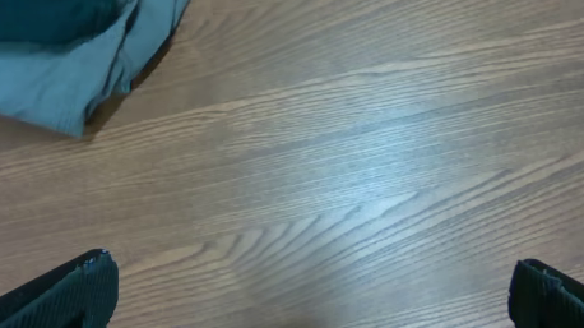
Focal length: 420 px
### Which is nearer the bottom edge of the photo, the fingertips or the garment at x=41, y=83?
The fingertips

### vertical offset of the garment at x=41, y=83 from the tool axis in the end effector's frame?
76 mm down

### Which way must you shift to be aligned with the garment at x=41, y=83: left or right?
Left

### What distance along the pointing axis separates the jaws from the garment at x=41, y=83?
336 mm

